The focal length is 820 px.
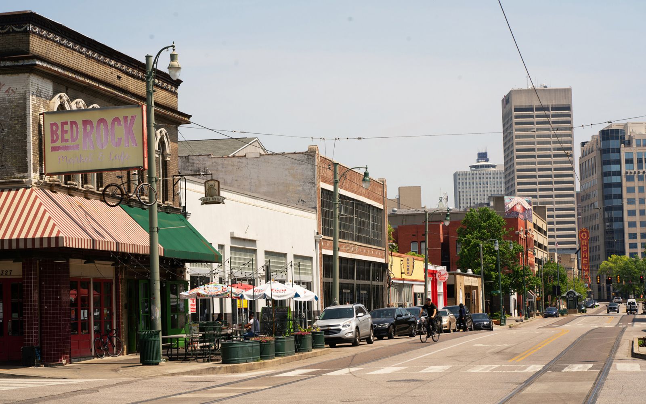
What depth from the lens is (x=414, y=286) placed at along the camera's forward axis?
71.8 metres

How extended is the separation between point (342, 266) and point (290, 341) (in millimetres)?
25210

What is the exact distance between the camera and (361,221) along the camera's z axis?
5678 centimetres

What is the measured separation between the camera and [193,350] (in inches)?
1057

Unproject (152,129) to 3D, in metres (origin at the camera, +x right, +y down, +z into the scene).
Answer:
(-5.11, -2.18, 24.47)

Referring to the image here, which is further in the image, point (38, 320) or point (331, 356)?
point (331, 356)

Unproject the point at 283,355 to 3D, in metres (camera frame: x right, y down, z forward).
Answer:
(-1.30, 5.04, 26.81)

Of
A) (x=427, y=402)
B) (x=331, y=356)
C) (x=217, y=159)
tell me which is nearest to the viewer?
(x=427, y=402)

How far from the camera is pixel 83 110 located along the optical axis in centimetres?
2494

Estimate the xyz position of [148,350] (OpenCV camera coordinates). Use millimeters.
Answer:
(-5032, 4285, 23625)

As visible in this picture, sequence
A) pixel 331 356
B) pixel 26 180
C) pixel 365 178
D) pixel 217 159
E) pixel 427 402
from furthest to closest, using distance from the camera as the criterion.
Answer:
pixel 217 159
pixel 365 178
pixel 331 356
pixel 26 180
pixel 427 402

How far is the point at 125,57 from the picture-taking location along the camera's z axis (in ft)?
94.4

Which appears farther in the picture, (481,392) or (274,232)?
(274,232)

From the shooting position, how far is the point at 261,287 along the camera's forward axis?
107 ft

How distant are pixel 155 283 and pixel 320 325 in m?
12.0

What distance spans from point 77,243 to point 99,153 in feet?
12.4

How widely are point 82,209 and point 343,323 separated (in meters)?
13.3

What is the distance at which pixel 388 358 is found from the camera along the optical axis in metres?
25.4

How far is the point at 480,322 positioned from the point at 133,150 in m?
35.0

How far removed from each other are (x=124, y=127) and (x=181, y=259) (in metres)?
6.75

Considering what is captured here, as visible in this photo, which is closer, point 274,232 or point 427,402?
point 427,402

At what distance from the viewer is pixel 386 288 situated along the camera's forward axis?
205 feet

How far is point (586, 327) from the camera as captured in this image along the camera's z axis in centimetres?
5328
